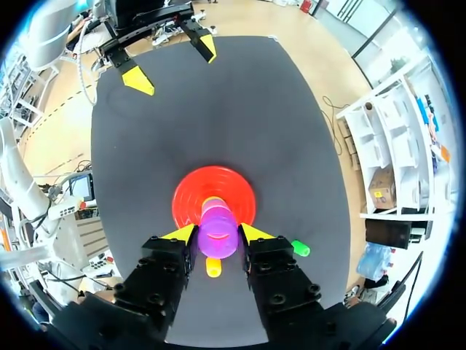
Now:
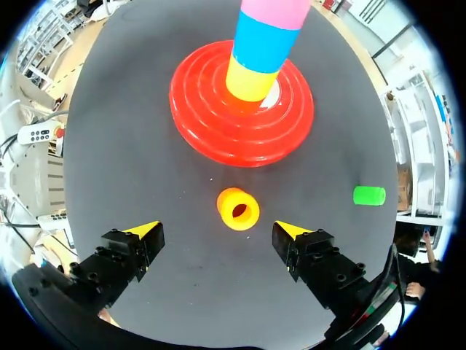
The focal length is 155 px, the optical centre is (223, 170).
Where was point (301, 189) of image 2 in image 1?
hidden
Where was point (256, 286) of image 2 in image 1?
[233, 294]
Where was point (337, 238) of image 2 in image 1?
hidden
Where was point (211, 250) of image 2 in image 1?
[207, 280]
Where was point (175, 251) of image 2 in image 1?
[190, 282]
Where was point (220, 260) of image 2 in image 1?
[212, 284]
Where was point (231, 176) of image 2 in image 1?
hidden
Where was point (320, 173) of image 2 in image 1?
hidden
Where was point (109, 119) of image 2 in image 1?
[139, 222]
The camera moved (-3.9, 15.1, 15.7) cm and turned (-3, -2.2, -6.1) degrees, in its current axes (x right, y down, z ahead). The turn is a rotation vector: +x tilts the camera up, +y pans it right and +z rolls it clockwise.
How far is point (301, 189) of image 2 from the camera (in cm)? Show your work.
In image 1: hidden, so can't triangulate
Depth ~ 16.4 cm
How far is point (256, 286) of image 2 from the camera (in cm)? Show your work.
In image 1: (233, 294)
Lens distortion: too large to triangulate
Depth ~ 15.2 cm
